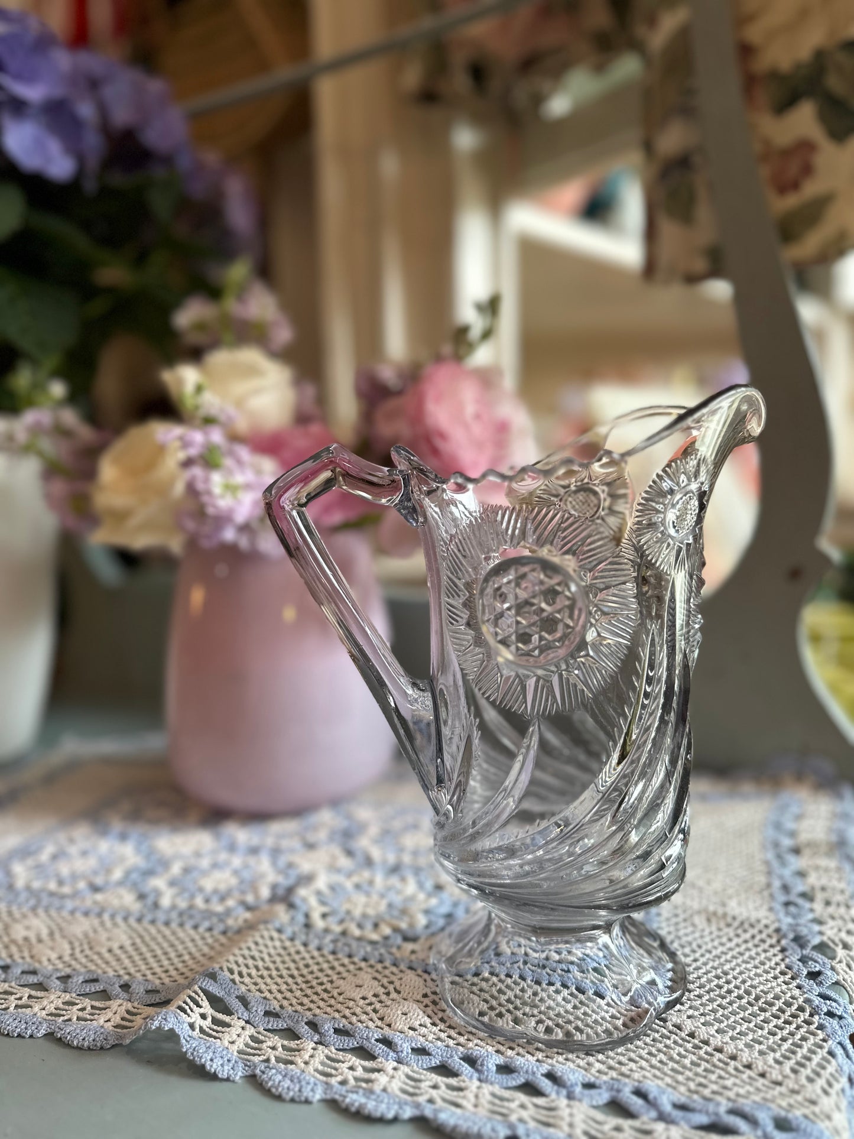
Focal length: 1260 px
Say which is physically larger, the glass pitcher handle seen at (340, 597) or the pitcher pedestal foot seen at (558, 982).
The glass pitcher handle.

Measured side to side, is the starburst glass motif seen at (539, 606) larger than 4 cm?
Yes.

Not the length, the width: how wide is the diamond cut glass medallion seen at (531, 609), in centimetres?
About 3.1 cm.

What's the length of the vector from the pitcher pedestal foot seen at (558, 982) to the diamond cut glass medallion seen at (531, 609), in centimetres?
About 11.3 cm.

